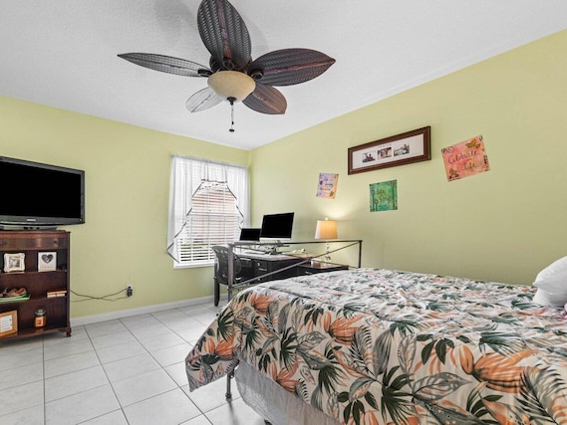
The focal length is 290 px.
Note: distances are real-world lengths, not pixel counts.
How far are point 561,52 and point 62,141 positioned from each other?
4.37 meters

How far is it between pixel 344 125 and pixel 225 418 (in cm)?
290

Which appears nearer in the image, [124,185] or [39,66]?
[39,66]

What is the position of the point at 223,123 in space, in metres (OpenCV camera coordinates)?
(-0.74, -1.10, 3.54)

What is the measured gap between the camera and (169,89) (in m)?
2.65

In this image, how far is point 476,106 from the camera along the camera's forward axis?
2.30m

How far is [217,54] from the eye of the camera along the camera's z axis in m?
1.64

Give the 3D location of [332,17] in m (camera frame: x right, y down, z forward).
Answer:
(0.30, -1.22, 1.81)

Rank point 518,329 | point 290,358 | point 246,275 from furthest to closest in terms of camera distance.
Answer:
1. point 246,275
2. point 290,358
3. point 518,329

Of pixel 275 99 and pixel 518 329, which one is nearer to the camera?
pixel 518 329

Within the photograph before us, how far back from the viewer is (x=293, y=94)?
2787 millimetres

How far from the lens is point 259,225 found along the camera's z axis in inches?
175

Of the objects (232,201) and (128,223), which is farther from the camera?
(232,201)

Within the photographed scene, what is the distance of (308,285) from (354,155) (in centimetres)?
191

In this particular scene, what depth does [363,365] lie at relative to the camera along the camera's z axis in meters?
1.04

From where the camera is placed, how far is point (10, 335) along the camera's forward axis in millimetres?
2494

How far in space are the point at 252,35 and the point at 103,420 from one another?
250 centimetres

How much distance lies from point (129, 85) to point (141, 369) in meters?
2.40

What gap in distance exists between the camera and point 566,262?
4.02ft

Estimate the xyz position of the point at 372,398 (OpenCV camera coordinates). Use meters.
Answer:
(0.30, 0.63, 0.98)

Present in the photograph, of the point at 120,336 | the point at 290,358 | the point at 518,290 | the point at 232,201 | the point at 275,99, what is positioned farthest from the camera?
the point at 232,201

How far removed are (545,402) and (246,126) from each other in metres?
3.50

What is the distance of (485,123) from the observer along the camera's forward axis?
7.41 ft
